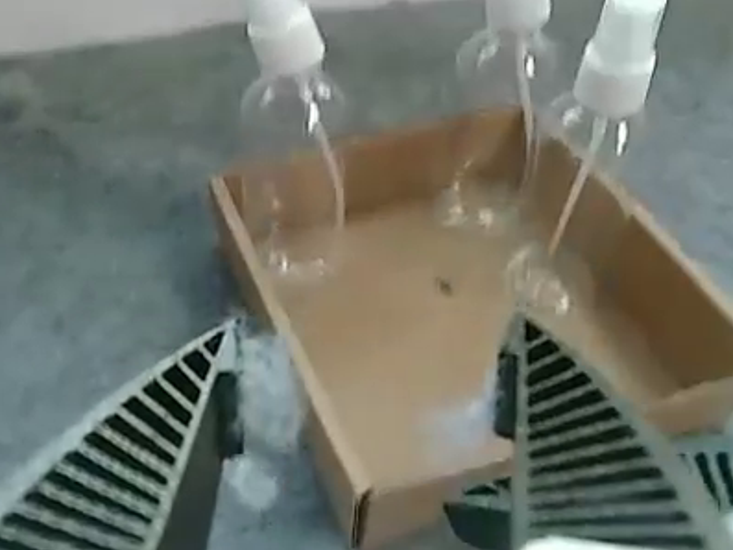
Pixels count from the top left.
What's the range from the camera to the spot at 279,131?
Close to 29.4 centimeters.
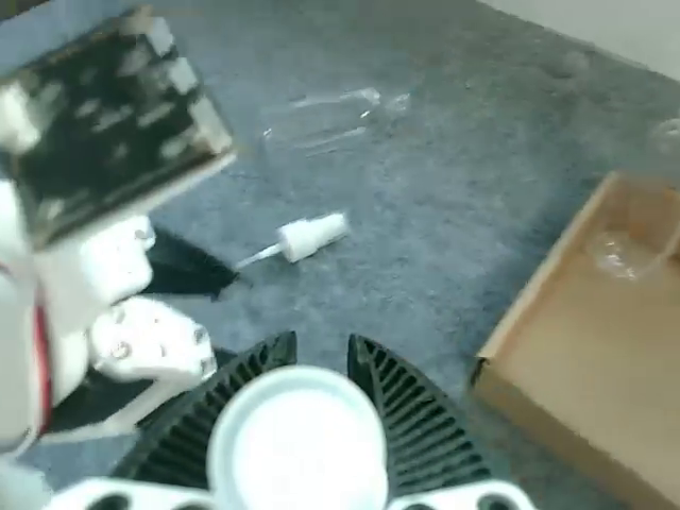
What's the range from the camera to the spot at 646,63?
Close to 39.2 centimeters.
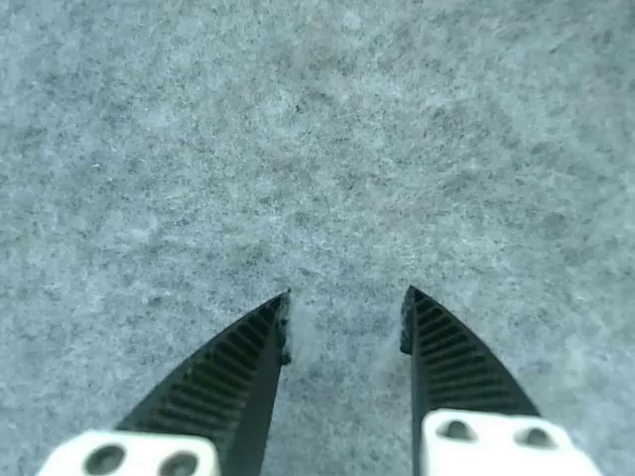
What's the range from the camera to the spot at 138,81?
Close to 14.6 centimeters.
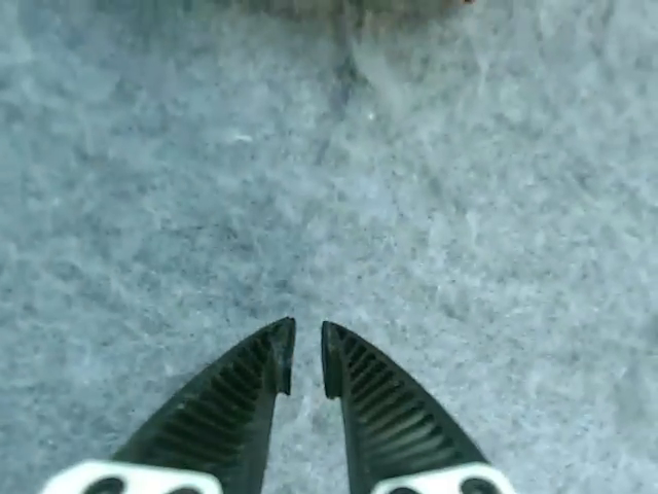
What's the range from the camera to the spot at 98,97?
Close to 12.6 centimeters.
